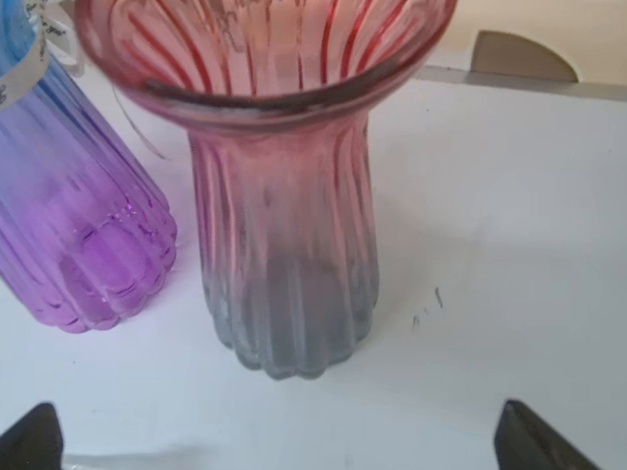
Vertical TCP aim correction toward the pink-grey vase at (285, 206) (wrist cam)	up
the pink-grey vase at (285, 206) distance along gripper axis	7 cm
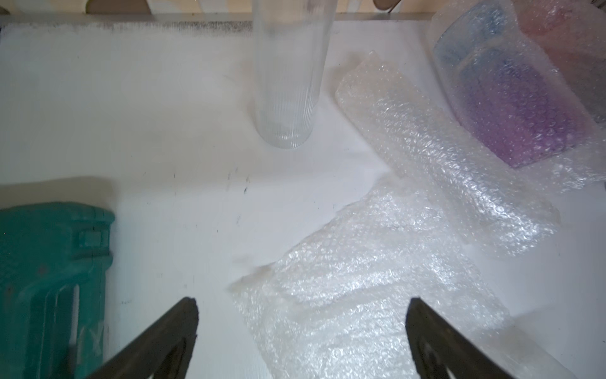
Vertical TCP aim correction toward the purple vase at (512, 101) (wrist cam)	up
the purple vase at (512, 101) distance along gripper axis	27 cm
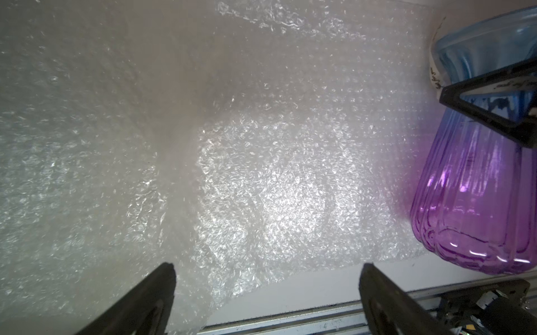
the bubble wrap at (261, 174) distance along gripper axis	12 cm
